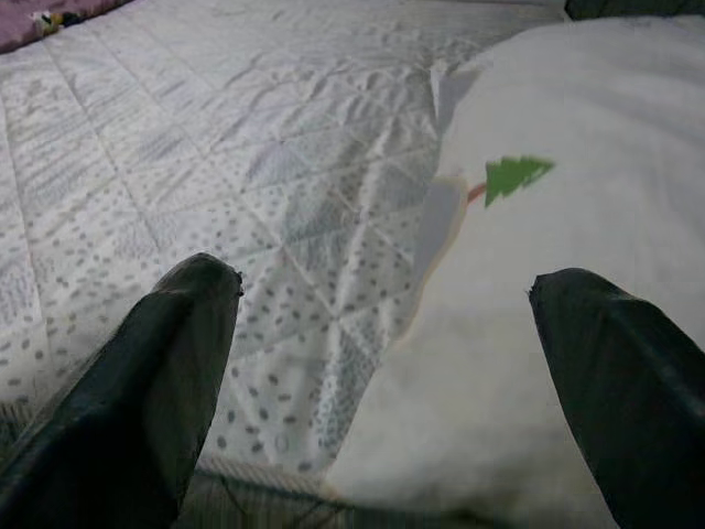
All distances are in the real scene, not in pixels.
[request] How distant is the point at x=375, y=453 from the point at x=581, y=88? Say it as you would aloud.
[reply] twenty-eight centimetres
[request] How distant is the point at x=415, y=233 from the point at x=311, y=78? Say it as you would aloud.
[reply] forty-four centimetres
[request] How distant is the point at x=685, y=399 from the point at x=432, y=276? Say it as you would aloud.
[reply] twenty-two centimetres
